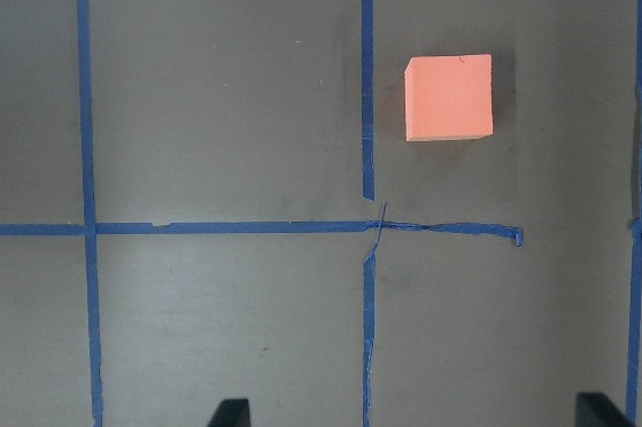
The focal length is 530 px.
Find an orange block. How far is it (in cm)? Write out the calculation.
Location: (448, 87)
Opposite edges: (447, 56), (449, 139)
Span in the image = √((449 - 447)² + (139 - 56)²) = 83 px
Real span ≈ 6.2 cm
Depth = focal length · real span / span in the image = 530 · 6.2 / 83 = 39.6 cm
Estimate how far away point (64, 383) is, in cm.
47.9
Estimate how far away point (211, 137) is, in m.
0.462
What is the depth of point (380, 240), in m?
0.471
